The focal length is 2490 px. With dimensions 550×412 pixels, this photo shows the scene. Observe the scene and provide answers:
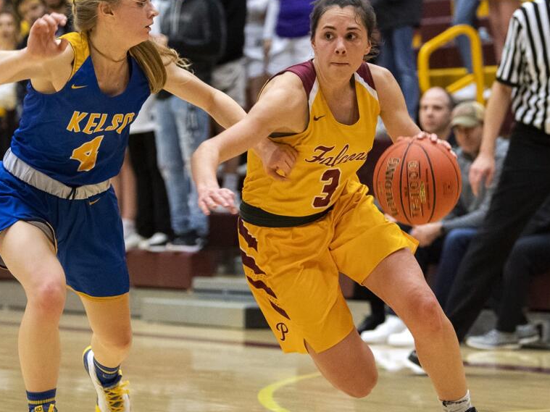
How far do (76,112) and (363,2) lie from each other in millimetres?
1050

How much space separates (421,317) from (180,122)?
33.1 ft

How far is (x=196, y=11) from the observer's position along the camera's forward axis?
1785cm

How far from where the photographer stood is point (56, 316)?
308 inches

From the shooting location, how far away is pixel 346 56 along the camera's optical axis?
26.8 feet

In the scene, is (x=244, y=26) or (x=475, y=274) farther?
(x=244, y=26)

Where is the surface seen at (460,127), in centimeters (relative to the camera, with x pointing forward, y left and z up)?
(1489, -111, 47)

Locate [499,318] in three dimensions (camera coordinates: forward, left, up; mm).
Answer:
(14650, -1322, -661)

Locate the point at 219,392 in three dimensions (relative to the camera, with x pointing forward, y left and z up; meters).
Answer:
(11.38, 0.26, -0.85)

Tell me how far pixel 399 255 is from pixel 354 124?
468 mm

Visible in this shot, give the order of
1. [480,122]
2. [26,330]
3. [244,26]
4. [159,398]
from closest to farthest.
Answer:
[26,330], [159,398], [480,122], [244,26]

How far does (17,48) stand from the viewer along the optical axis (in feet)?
64.3

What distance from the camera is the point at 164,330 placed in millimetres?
17636

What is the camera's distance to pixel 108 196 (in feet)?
28.4

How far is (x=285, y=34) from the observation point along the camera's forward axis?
1877 centimetres

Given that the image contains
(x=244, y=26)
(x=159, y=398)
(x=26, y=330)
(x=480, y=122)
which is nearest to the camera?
(x=26, y=330)

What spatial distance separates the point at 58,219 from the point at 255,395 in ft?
9.81

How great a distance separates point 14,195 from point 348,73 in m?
1.18

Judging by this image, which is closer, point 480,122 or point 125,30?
point 125,30

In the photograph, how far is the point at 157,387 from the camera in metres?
11.7

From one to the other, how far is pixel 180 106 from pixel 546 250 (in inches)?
163

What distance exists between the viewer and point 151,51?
8468 millimetres

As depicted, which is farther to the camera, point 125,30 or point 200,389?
point 200,389
